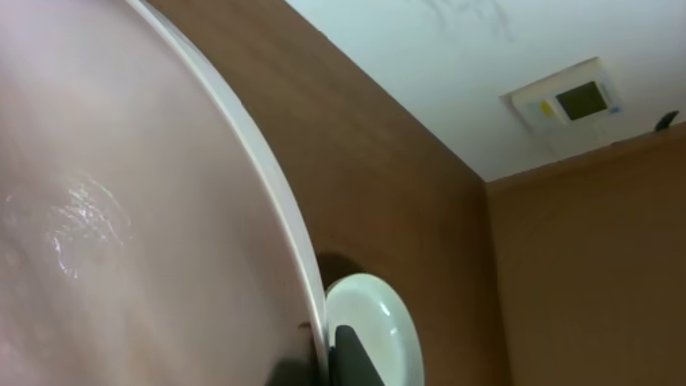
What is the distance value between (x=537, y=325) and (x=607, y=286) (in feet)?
0.406

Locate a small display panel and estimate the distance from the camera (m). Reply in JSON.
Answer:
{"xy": [566, 104], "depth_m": 0.689}

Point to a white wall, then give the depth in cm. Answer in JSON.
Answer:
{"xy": [462, 26], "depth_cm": 56.6}

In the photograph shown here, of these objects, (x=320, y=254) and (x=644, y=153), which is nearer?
(x=320, y=254)

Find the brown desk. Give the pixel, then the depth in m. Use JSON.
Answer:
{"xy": [355, 161], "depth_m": 0.550}

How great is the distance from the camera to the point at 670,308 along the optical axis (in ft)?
2.123

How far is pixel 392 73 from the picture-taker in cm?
64.5

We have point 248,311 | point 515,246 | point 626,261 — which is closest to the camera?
point 248,311

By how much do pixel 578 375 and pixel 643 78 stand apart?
450 millimetres

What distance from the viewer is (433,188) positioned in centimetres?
70.5

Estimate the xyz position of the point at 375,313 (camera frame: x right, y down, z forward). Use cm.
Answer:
(3.4, 12.9, 47.4)

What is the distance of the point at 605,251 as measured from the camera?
0.723 metres

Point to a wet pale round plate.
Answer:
[58,188]

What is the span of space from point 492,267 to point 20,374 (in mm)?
768

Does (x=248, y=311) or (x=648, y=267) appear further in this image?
(x=648, y=267)

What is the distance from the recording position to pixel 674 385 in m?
0.616

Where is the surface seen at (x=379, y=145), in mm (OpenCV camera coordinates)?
(50, -67, 610)

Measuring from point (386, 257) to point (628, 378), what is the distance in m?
0.418

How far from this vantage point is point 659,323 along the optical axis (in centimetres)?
64.8

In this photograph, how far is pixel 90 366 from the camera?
12.2 centimetres

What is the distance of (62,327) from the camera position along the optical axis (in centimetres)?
12.0
